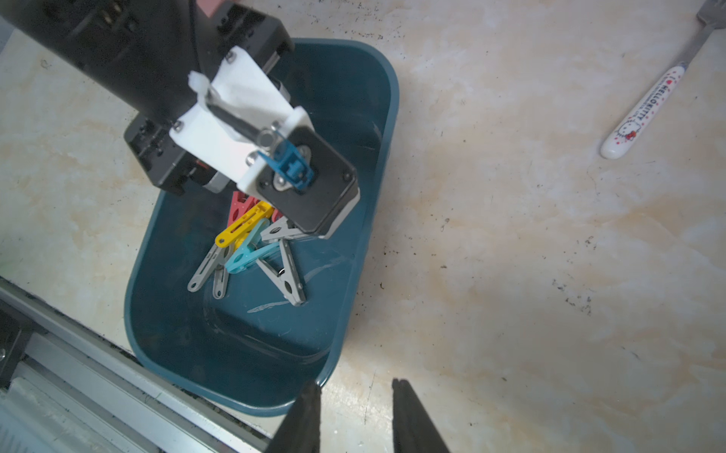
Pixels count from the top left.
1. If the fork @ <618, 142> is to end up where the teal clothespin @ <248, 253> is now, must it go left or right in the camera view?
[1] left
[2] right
1
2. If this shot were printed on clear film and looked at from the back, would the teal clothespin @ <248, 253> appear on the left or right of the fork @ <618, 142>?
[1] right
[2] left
1
